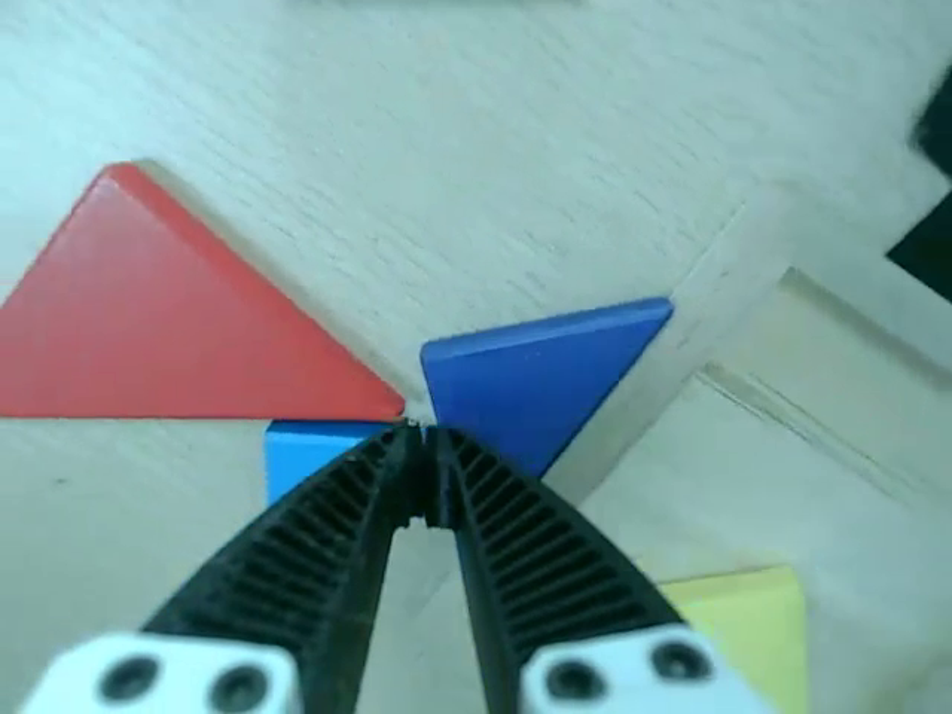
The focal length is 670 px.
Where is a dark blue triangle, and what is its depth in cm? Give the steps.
Pixel: (543, 380)
Endpoints: (544, 319), (568, 443)
Apparent size = sqrt((568 - 544)^2 + (443 - 319)^2) = 126 px
True size ≈ 2.7 cm
Distance = focal length * true size / apparent size = 670 * 2.7 / 126 = 14.4 cm
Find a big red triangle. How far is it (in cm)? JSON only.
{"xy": [179, 327], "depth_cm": 13.4}
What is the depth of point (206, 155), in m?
0.128
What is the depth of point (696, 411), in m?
0.140
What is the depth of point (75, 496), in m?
0.154
